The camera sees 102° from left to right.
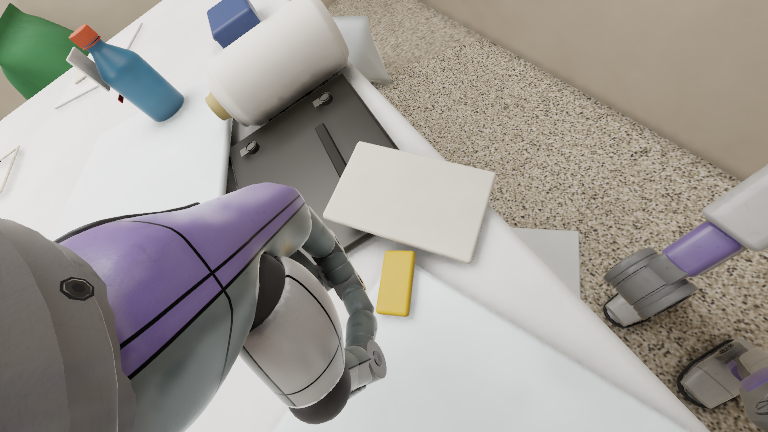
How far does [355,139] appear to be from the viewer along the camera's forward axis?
14.40 inches

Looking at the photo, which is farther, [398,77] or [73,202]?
[398,77]

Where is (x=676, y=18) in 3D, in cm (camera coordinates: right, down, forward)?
(72.3, -48.8, 77.2)

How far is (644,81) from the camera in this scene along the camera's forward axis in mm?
943

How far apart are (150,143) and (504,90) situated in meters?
1.27

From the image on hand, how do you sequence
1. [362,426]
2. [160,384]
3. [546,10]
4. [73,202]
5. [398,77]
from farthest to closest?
[398,77]
[546,10]
[73,202]
[362,426]
[160,384]

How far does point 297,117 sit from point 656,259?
545mm

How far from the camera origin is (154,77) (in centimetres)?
51.4

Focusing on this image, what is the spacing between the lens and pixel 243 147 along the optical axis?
1.443 feet

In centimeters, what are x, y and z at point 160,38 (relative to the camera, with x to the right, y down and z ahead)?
(-59.5, -47.3, 83.2)

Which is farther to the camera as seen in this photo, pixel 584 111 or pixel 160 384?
pixel 584 111

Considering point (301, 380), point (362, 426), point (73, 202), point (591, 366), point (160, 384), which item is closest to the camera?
point (160, 384)

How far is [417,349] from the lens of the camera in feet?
0.77

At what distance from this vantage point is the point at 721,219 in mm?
390

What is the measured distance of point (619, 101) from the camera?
1.06m

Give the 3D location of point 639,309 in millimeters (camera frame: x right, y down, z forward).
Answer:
(376, 138, 460)

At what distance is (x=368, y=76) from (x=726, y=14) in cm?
124.8

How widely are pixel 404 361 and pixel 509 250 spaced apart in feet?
0.40

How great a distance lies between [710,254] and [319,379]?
0.54 metres

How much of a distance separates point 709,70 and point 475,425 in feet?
3.51

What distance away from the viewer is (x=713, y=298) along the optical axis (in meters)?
0.78

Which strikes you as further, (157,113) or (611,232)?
(611,232)

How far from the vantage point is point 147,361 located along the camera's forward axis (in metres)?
0.05
